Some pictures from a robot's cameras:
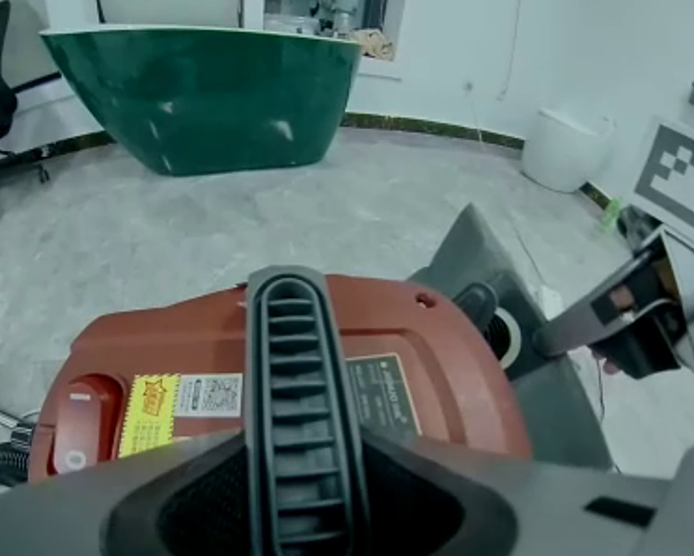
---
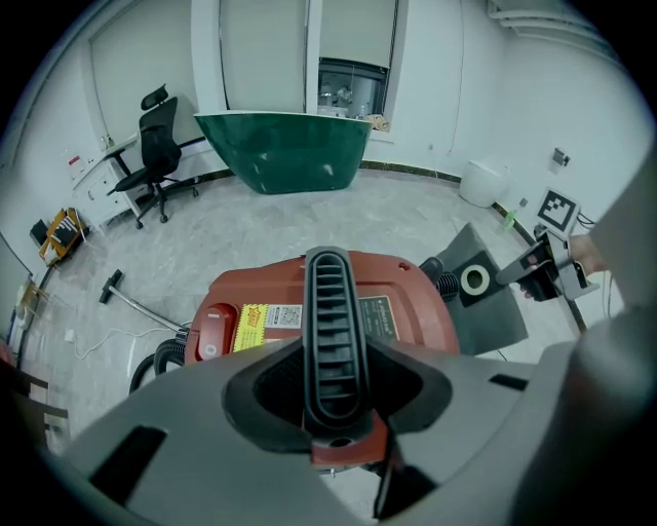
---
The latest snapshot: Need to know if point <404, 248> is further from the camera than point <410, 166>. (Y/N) N
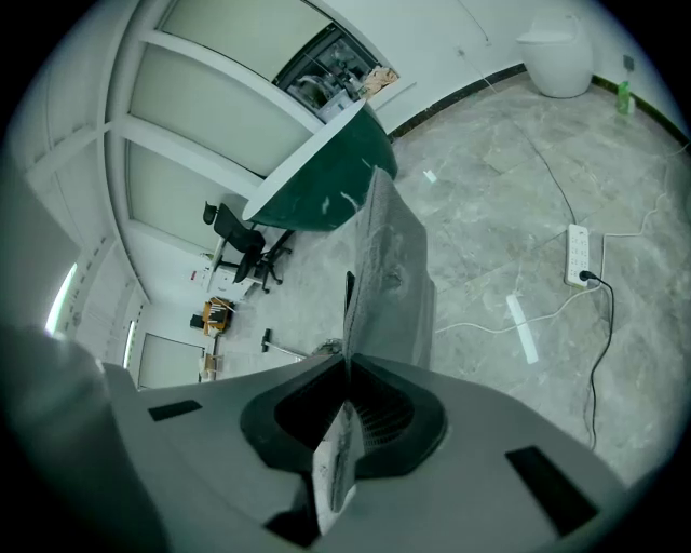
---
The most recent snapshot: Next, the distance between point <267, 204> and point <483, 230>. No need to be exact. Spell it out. forty-seven inches
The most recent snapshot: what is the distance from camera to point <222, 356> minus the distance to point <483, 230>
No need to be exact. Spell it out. one hundred six inches
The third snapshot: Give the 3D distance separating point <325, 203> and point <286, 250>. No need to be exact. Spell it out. thirty-nine inches
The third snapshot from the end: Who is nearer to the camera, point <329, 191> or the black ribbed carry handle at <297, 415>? the black ribbed carry handle at <297, 415>
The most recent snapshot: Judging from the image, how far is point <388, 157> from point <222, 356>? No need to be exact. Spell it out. one hundred ninety-four inches
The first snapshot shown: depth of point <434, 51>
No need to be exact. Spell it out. fifty-eight inches
